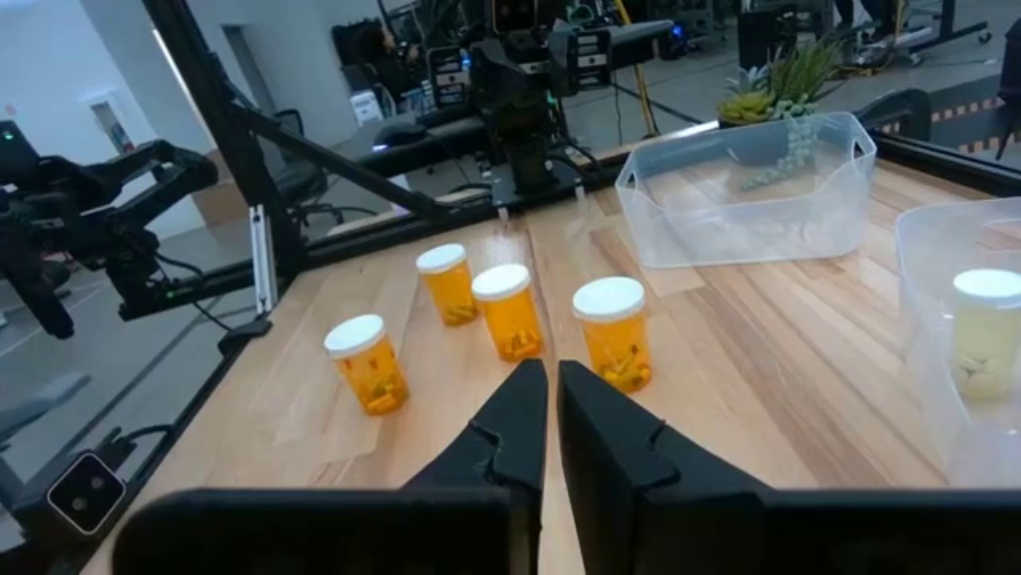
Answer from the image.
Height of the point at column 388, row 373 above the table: 0.030 metres
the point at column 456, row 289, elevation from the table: 0.035 metres
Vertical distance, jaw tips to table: 0.171 metres
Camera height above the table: 0.240 metres
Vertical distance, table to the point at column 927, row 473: 0.000 metres
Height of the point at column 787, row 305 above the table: 0.000 metres
